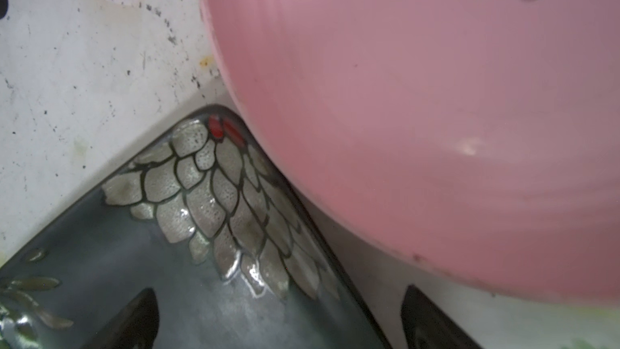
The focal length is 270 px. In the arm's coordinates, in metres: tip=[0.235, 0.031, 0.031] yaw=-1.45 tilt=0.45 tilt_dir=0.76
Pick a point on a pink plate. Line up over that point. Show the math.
Pink plate: pixel (423, 80)
Spot straight below the gripper: (285, 289)
Gap right in the image: about 0.046 m
Gap up in the image: about 0.071 m
Image right, in the arm's axes = (cos(yaw), sin(yaw)) = (cos(-1.45), sin(-1.45)) = (0.121, -0.993)
Image up, in the arm's axes = (-sin(yaw), cos(yaw)) = (0.993, 0.121)
Move = gap right * image right + gap up * image up = 0.046 * (0.121, -0.993) + 0.071 * (0.993, 0.121) = (0.076, -0.037) m
Target = tip + move = (0.235, 0.031) + (0.076, -0.037) = (0.311, -0.006) m
Length of the move = sqrt(0.076^2 + (-0.037)^2) = 0.085 m
Already lined up (within 0.02 m)? 0.085 >= 0.02, so no
